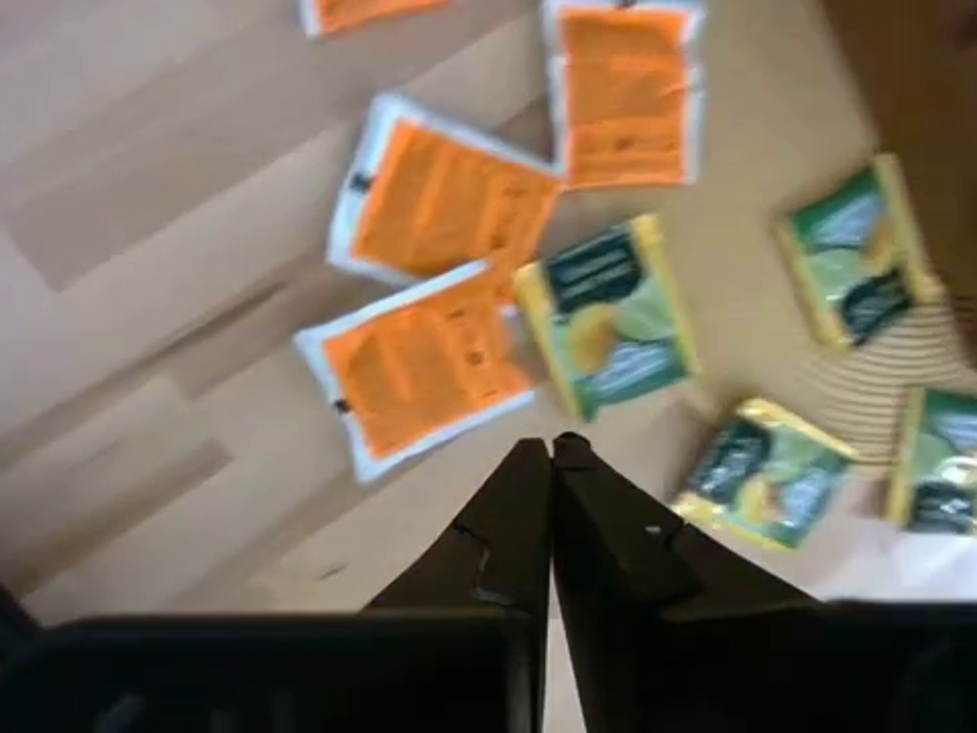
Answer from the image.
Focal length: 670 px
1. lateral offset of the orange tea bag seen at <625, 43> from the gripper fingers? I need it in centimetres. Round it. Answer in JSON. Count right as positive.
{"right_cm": 4}
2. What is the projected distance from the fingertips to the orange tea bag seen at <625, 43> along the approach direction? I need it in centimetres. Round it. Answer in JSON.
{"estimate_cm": 19}
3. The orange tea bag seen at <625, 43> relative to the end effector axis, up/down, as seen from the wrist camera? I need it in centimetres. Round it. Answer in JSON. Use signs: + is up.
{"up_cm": 8}
